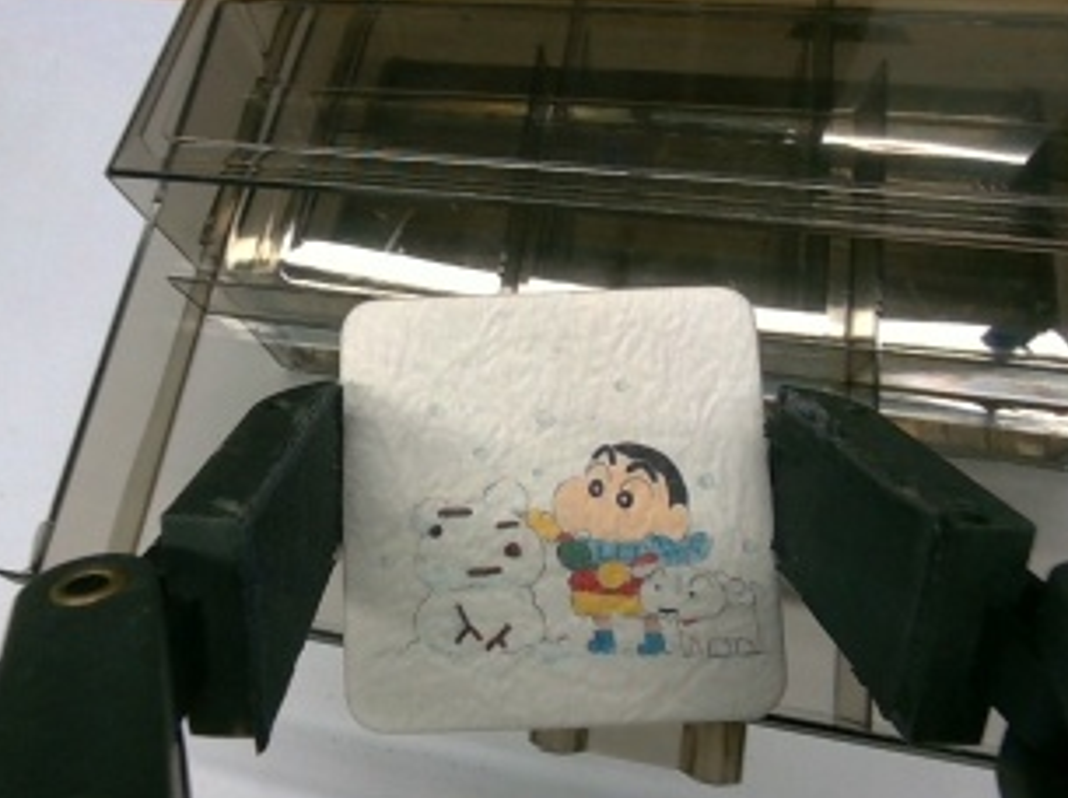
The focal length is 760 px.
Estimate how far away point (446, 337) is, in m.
0.090
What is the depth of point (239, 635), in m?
0.066
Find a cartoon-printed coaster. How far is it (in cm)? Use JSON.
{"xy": [565, 589], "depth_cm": 9.0}
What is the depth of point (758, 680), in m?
0.086
